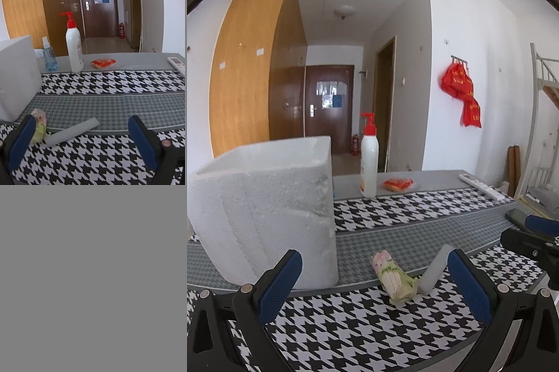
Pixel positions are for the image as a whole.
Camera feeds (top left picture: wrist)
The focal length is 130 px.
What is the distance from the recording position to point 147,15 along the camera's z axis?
1450 mm

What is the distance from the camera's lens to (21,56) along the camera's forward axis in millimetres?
268

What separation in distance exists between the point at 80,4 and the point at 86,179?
3.832 metres

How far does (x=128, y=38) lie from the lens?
2.924 metres

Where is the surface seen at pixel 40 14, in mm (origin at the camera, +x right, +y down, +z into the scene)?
(-569, -856, 1175)

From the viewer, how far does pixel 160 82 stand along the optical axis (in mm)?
349

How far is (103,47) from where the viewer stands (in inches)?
112.90

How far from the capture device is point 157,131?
0.732 ft

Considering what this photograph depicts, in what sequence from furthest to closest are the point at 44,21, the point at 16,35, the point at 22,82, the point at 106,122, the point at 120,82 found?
1. the point at 16,35
2. the point at 44,21
3. the point at 120,82
4. the point at 22,82
5. the point at 106,122

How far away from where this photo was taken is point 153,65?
0.433 m

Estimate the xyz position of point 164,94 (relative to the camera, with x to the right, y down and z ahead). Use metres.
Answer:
(0.187, 0.009, 0.304)

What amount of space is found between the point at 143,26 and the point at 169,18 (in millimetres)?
799

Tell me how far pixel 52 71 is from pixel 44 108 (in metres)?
0.193

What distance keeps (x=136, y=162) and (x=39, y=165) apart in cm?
16.0

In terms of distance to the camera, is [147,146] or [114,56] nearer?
[147,146]

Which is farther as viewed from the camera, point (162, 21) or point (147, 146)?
point (162, 21)

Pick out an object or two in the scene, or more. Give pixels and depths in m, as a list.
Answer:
- remote (184, 70): 0.353 m
- blue spray bottle (49, 58): 0.436 m
- white foam box (0, 76): 0.211 m
- white foam tube (73, 131): 0.233 m

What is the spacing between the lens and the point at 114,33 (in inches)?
139.27
